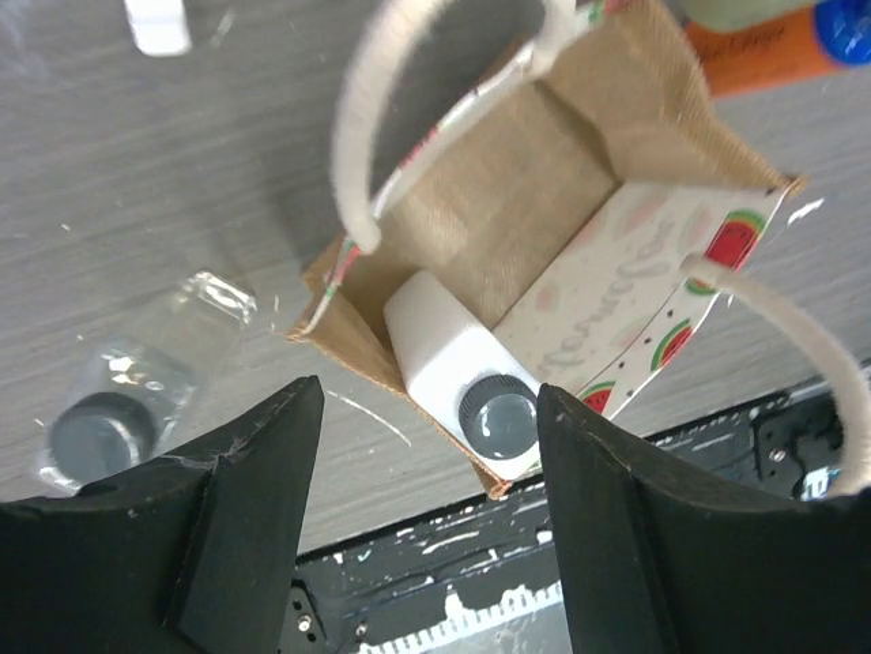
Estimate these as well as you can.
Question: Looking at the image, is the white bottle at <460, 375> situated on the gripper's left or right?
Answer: Right.

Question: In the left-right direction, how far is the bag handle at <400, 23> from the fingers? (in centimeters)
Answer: Left: 0.6cm.

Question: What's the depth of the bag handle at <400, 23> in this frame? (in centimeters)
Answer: 12.2cm.

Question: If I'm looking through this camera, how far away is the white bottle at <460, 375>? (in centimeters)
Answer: 23.7cm.

